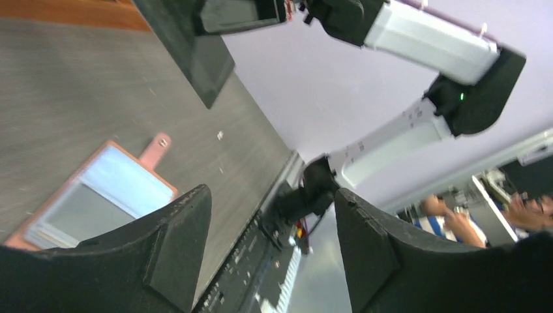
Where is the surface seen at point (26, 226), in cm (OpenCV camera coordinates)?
(-20.3, 5.5, 22.6)

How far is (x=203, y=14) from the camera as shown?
0.172 m

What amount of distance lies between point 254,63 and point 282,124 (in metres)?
0.188

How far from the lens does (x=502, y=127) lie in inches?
26.43

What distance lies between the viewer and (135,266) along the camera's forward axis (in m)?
0.069

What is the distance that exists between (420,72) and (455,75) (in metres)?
0.364

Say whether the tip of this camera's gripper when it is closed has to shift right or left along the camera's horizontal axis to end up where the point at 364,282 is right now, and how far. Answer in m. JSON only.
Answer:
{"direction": "right", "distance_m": 0.033}

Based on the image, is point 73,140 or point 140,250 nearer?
point 140,250

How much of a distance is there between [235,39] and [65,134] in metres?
0.579

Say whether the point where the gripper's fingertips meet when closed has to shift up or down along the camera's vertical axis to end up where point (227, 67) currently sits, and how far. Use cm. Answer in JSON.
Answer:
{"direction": "up", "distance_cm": 8.4}

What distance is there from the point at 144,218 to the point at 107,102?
0.327 metres

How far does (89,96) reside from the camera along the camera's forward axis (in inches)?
13.42

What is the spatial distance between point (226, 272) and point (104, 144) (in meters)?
0.223

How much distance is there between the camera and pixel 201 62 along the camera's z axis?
180 mm

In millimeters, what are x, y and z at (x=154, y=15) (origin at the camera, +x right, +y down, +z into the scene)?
(-65, -76, 149)

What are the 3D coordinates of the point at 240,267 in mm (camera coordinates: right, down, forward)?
(-51, 157, 406)

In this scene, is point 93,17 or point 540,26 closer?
point 93,17

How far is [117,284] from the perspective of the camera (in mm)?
61

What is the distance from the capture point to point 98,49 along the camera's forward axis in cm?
39.4

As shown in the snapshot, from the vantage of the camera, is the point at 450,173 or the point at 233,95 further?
the point at 450,173

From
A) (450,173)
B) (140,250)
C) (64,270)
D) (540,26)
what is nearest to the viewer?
(64,270)

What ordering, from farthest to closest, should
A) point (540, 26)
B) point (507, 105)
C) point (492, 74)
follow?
point (507, 105), point (540, 26), point (492, 74)

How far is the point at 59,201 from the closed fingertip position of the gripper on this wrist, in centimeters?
21.2

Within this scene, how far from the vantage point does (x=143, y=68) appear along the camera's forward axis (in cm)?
45.4

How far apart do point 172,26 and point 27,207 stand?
0.204m

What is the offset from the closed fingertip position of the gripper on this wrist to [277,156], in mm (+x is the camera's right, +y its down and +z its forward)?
(5, -24, 573)

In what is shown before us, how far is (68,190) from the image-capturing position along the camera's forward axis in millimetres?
258
